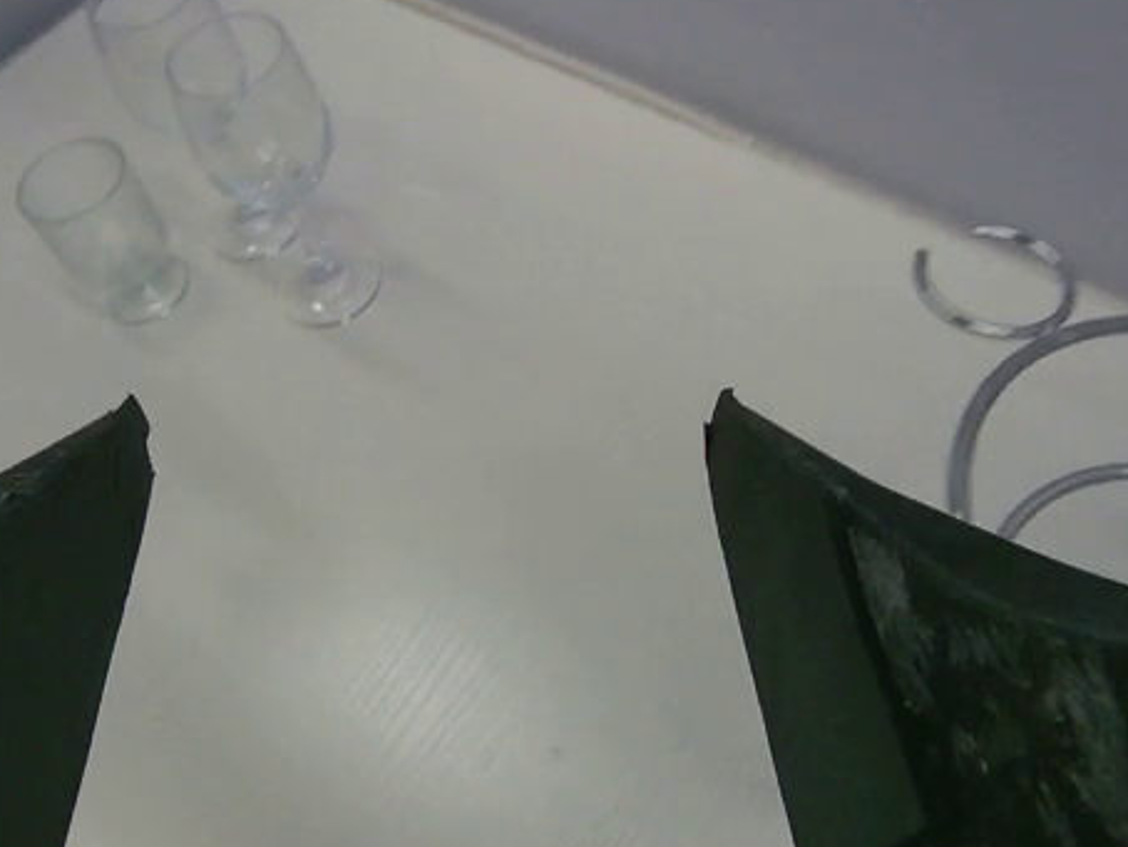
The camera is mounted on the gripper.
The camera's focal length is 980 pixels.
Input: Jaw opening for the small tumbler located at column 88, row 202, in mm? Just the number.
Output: 63
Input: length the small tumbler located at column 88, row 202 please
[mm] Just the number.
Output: 131
